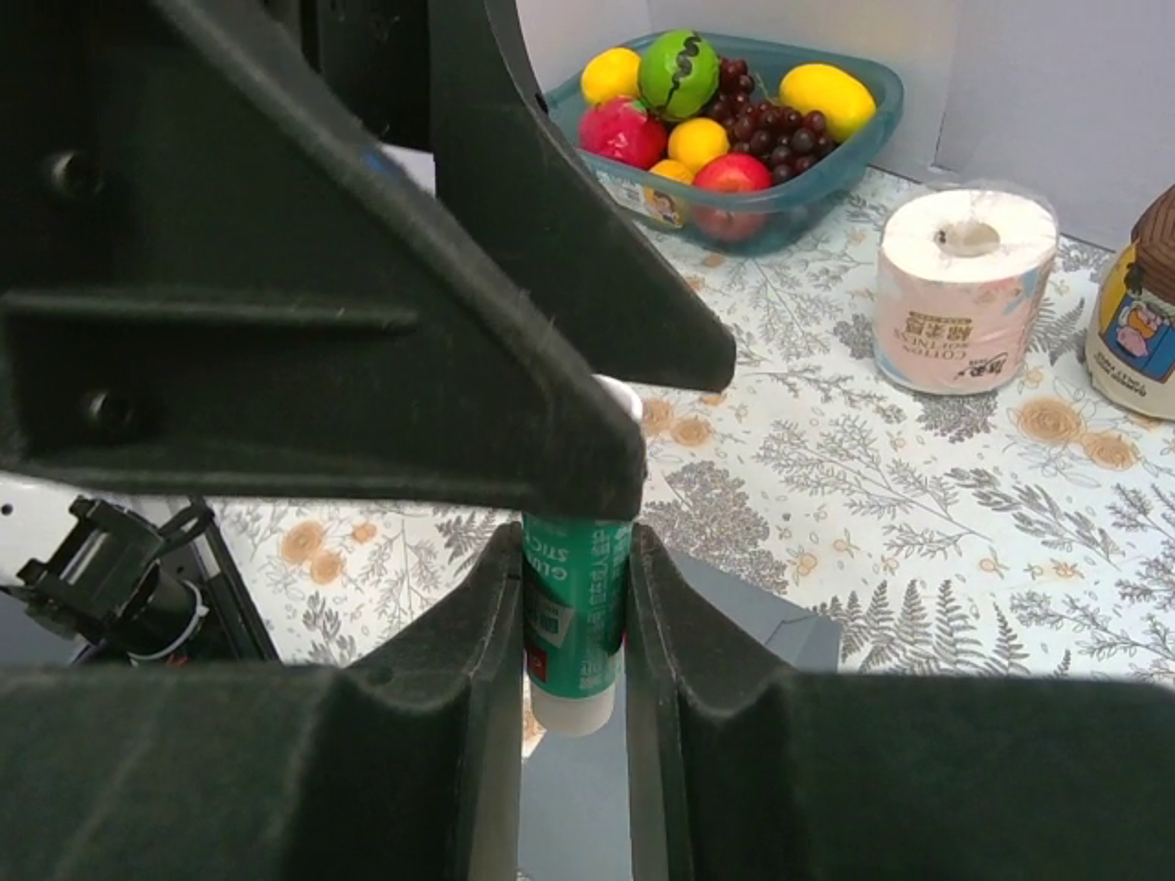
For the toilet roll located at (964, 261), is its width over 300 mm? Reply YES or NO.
NO

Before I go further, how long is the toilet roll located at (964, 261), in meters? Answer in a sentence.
Based on the photo, the length of the toilet roll located at (964, 261) is estimated at 0.146 m.

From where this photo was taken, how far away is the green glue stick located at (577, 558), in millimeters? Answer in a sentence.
From where the picture was taken, the green glue stick located at (577, 558) is about 118 mm away.

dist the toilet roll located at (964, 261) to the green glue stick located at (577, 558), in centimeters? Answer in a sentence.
Taking depth into account, the toilet roll located at (964, 261) and the green glue stick located at (577, 558) are 44.8 cm apart.

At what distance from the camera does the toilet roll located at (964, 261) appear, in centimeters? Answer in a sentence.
The range from the camera to the toilet roll located at (964, 261) is 46.5 cm.

